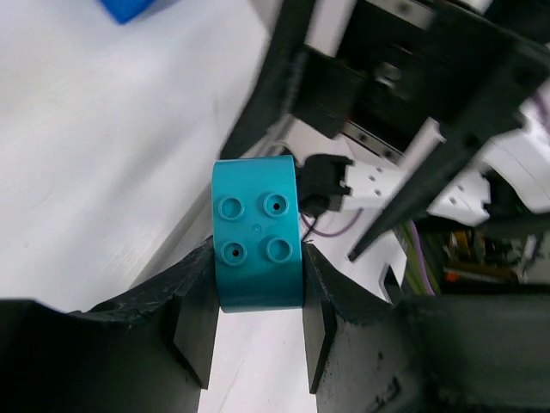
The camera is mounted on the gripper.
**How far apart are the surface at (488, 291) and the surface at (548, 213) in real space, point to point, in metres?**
4.358 m.

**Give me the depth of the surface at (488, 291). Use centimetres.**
401.1 cm.

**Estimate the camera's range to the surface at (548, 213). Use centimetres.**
39.9 cm.

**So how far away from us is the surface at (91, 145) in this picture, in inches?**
14.8 in.

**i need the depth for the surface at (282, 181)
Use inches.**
5.1 in.

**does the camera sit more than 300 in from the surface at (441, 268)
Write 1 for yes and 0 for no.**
0

